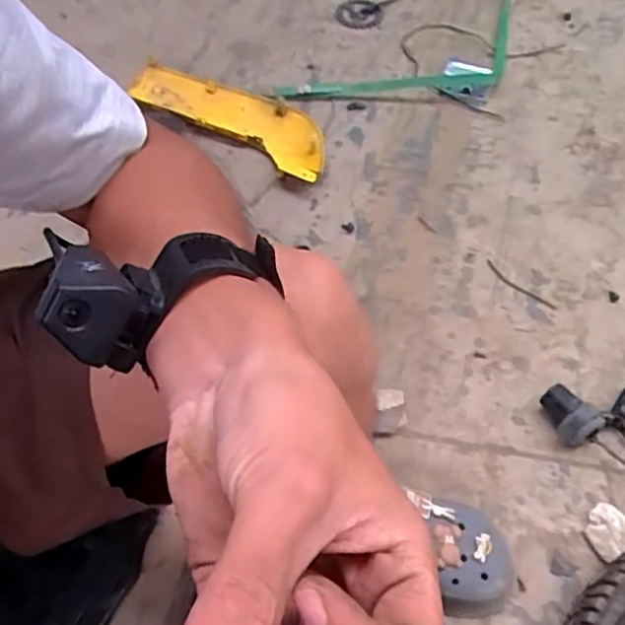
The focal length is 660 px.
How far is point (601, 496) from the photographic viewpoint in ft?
2.49

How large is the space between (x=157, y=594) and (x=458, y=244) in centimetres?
58.3

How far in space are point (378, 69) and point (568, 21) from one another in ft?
1.08

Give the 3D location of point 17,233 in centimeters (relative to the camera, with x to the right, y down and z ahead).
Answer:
(-43.4, -11.7, 96.9)

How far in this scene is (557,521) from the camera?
74.4cm

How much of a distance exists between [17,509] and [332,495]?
0.35m

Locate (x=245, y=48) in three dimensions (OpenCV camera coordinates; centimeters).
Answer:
(-10.9, -43.1, 107.9)

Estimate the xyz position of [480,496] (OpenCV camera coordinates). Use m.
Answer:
(0.192, 0.210, 0.754)

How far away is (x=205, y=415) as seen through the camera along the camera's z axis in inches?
8.92

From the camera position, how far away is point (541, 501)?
755mm

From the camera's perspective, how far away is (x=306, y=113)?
39.83 inches

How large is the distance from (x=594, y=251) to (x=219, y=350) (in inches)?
31.10

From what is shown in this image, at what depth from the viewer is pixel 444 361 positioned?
0.84 m

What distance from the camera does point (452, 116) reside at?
39.67 inches

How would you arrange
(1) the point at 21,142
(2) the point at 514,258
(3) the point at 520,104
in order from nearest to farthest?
(1) the point at 21,142, (2) the point at 514,258, (3) the point at 520,104

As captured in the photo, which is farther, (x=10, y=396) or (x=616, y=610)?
(x=616, y=610)

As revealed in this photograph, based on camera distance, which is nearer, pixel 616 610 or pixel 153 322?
pixel 153 322

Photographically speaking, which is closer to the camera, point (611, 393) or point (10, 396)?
point (10, 396)

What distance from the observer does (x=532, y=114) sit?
101.5cm

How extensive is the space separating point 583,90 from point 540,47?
10.4cm

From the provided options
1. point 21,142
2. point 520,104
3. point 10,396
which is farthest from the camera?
point 520,104

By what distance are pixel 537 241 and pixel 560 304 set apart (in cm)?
9.4

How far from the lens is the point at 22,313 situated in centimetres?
38.9
